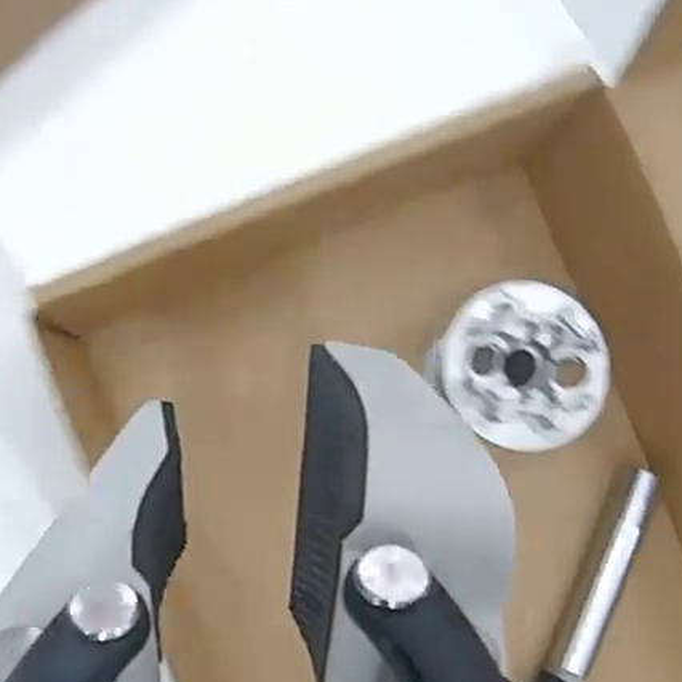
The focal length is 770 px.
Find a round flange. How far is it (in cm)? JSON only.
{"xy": [519, 362], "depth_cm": 26.5}
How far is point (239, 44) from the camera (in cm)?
32.2
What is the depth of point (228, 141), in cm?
32.0
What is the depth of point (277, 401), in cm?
31.3
